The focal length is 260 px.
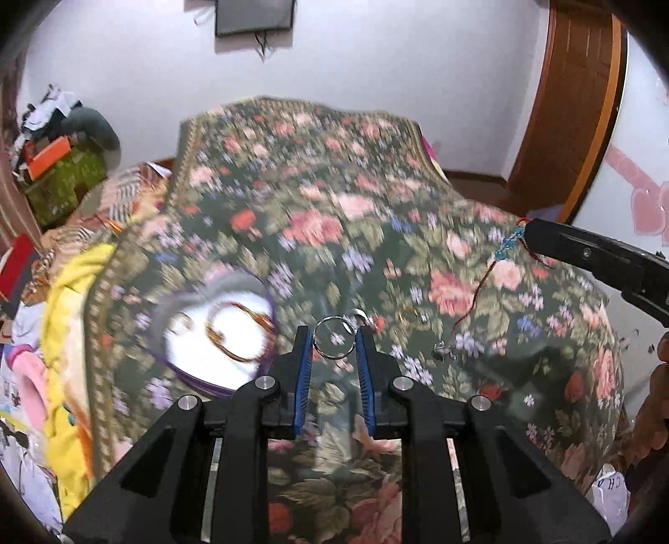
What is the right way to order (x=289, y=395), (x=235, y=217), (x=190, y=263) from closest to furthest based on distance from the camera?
1. (x=289, y=395)
2. (x=190, y=263)
3. (x=235, y=217)

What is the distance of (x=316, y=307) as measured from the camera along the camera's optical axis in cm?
22.1

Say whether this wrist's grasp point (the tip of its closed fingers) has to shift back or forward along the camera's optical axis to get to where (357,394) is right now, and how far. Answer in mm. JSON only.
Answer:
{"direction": "forward", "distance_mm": 41}

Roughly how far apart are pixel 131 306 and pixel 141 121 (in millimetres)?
1496

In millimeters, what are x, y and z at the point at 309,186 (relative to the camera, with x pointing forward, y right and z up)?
(321, -34, 108)

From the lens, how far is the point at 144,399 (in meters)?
0.134

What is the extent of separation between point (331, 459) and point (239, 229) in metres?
0.226

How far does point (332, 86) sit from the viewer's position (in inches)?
46.37

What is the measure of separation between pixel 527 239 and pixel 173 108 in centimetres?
160.3

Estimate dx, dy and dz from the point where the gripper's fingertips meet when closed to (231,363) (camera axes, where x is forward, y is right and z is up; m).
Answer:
(0.017, -0.067, -0.025)

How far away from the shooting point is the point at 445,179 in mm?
703

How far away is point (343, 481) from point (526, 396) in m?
0.159

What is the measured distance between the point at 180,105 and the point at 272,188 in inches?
50.40

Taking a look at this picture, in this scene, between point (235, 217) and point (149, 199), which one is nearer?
point (235, 217)

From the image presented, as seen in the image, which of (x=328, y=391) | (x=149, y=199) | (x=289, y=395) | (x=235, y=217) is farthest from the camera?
(x=149, y=199)

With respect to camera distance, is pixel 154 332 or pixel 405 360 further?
pixel 405 360

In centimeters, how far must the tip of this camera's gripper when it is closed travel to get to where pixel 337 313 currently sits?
9.0

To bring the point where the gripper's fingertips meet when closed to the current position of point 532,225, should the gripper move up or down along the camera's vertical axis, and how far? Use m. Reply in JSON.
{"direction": "up", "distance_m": 0.056}

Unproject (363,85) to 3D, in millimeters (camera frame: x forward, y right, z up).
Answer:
(1200, 158, 1060)

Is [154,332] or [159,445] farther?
[154,332]

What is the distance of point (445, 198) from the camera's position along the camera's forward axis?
0.559 metres

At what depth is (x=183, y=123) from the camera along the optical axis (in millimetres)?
493

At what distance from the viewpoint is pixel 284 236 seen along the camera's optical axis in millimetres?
246

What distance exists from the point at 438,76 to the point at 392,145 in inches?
43.51

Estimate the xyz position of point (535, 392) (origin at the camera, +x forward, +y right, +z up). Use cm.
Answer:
(14.9, 16.9, -10.4)

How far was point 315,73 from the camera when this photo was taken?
1094mm

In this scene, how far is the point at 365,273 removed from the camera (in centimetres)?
23.8
